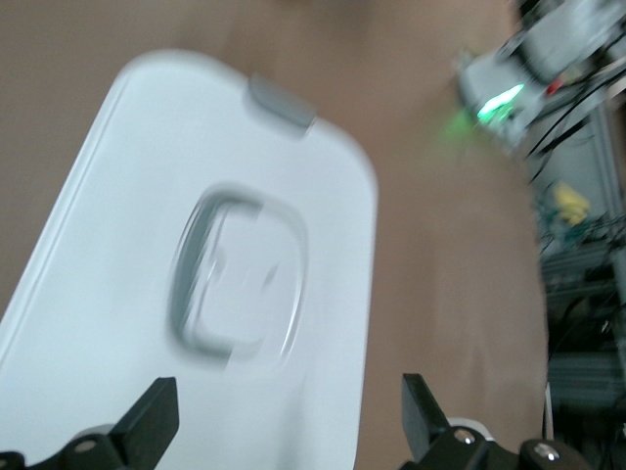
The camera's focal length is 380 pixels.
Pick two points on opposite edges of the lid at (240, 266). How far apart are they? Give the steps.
Physical size ~ 24.2 cm
Opposite edges: (32, 253), (371, 275)
Apparent size = sqrt((371 - 32)**2 + (275 - 253)**2) = 340 px
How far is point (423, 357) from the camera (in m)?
0.559
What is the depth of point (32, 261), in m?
0.206
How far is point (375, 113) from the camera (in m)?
0.646
